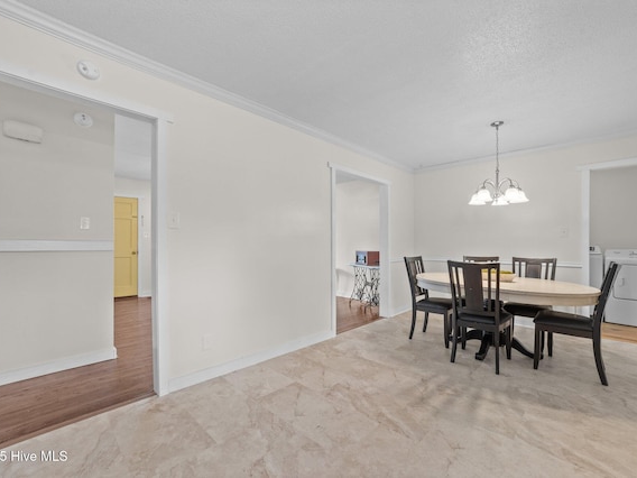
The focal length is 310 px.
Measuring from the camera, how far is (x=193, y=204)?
248 cm

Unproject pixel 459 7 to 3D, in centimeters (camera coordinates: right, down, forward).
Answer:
(75, -123, 165)

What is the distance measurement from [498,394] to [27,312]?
378 centimetres

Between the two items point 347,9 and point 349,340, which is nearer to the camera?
point 347,9

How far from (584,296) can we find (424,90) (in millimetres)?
2052

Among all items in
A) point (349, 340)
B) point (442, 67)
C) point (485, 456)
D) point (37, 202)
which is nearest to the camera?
point (485, 456)

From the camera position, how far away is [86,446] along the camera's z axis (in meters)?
1.74

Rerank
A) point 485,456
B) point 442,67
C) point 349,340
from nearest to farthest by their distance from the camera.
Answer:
point 485,456, point 442,67, point 349,340

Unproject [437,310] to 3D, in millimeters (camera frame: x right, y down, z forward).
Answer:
(1269, 756, 3297)

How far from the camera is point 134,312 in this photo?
4929 mm

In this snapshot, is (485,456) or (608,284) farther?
(608,284)

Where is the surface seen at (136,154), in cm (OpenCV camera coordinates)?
(-258, -120, 449)

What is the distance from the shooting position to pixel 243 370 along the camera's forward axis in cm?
273

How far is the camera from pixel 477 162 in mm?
4598

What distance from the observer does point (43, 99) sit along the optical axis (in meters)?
2.69

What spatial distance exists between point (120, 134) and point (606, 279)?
502 cm

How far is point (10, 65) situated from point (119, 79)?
1.76 feet

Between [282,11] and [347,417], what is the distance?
2.43 metres

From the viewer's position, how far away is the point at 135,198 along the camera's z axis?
6.24 metres

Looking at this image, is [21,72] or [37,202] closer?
[21,72]

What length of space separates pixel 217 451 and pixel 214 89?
2540 millimetres

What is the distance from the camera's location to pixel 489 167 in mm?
4509

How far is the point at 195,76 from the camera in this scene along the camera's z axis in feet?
7.93
